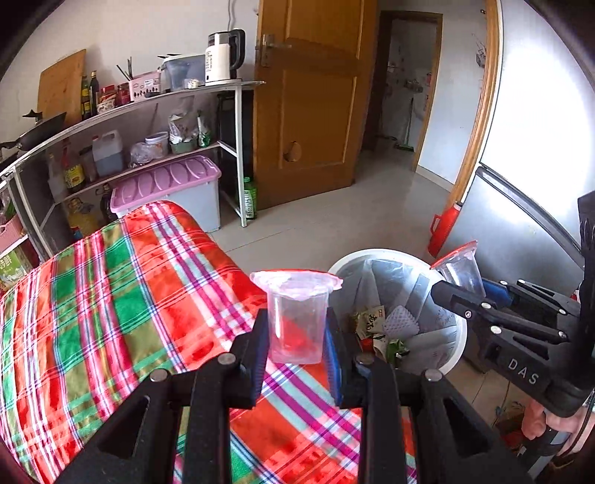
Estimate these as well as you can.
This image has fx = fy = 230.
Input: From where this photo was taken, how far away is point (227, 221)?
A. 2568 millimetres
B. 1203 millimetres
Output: B
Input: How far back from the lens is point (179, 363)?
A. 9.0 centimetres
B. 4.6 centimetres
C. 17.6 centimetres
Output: C
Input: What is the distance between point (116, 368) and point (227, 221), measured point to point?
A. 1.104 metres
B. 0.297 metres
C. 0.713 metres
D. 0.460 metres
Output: A
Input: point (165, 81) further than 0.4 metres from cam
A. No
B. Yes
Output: B
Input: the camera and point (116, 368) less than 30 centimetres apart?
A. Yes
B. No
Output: A
